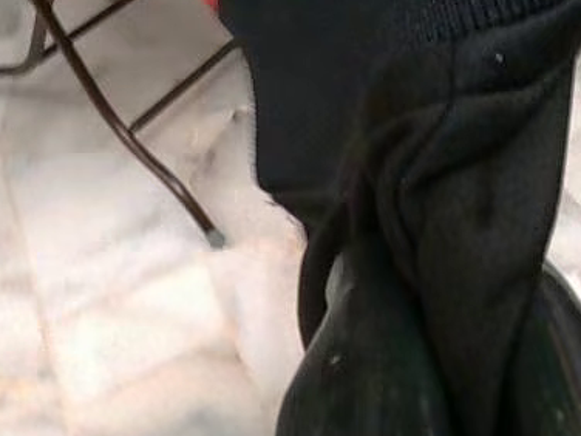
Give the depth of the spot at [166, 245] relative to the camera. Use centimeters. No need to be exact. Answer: Estimated at 100 centimeters.
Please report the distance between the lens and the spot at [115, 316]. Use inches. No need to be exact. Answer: About 37 inches.
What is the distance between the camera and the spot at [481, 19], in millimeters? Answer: The camera is 65 millimeters from the spot at [481, 19].
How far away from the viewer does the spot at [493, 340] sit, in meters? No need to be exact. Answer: It's about 0.06 meters away.
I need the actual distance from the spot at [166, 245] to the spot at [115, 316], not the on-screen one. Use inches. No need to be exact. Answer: About 5 inches apart.
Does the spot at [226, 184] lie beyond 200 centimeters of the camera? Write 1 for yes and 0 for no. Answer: 0
